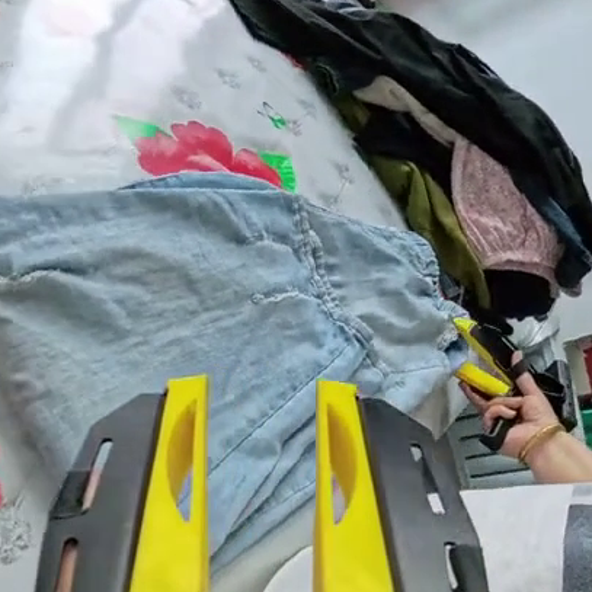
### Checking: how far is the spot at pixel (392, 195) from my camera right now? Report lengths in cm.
90.4

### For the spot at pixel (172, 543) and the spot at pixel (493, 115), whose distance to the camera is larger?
spot at pixel (493, 115)

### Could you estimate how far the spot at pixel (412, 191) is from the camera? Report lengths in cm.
87.8

